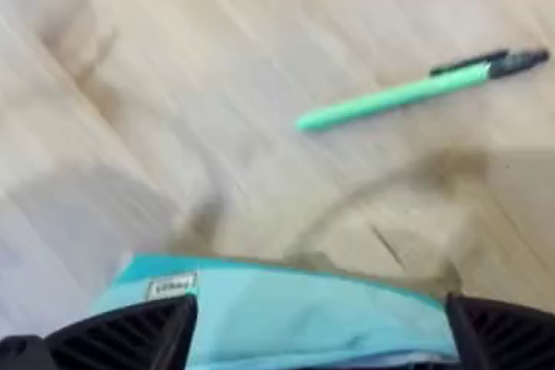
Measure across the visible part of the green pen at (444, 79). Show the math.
Physical span ≈ 14.5 cm
Opposite edges: (297, 121), (547, 50)
Apparent span = √((547 - 297)² + (121 - 50)²) = 260 px
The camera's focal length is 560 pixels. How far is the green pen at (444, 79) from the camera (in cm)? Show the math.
Distance = focal length × physical span / apparent span = 560 × 14.5 / 260 = 31.2 cm
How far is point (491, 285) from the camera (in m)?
0.336
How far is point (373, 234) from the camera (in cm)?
34.5
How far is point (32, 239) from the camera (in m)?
0.392
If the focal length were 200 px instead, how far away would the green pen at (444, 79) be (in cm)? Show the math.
Distance = focal length × physical span / apparent span = 200 × 14.5 / 260 = 11.2 cm
